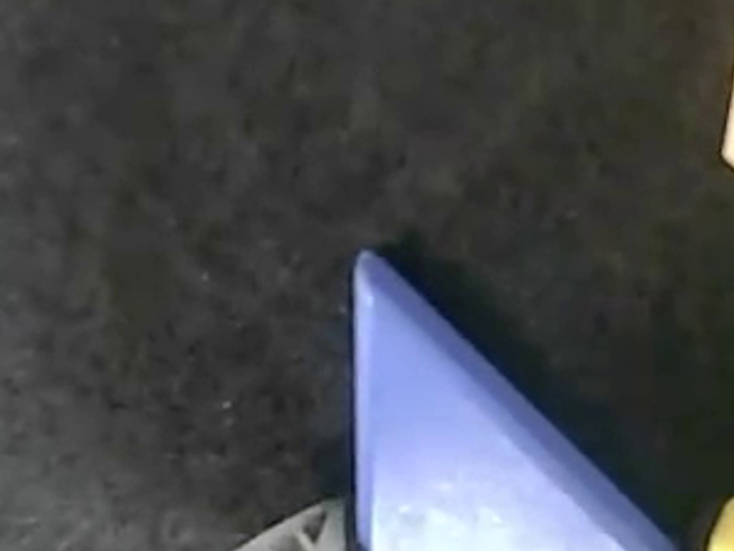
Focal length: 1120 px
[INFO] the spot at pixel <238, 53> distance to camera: 9cm
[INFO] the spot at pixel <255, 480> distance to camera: 11cm
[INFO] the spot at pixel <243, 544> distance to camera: 11cm
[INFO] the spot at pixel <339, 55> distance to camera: 9cm
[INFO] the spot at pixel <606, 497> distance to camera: 10cm
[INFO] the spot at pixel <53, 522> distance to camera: 11cm
